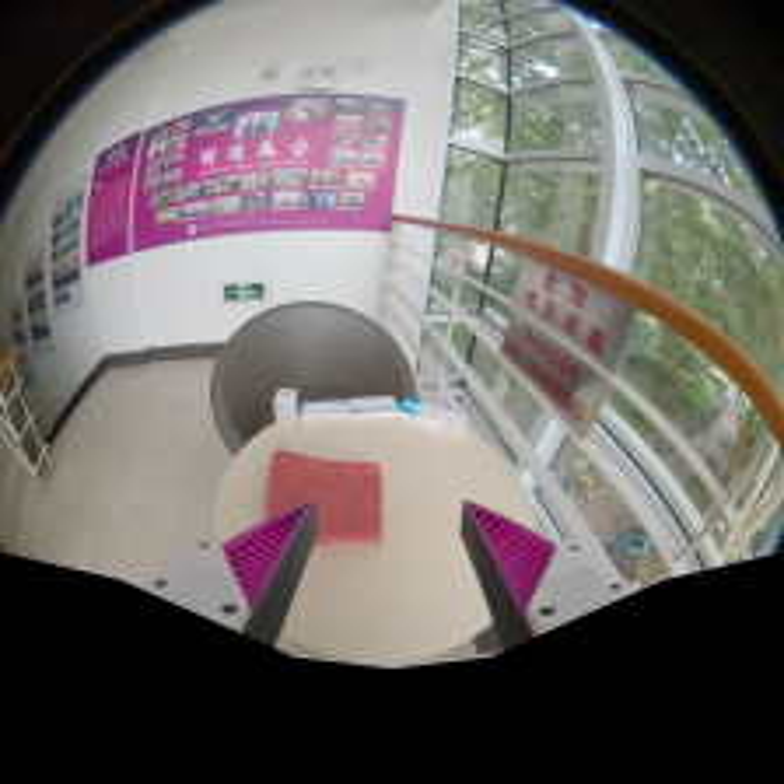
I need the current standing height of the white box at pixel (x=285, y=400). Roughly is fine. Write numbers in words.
Three inches.

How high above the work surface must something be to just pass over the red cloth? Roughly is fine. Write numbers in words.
Two inches.

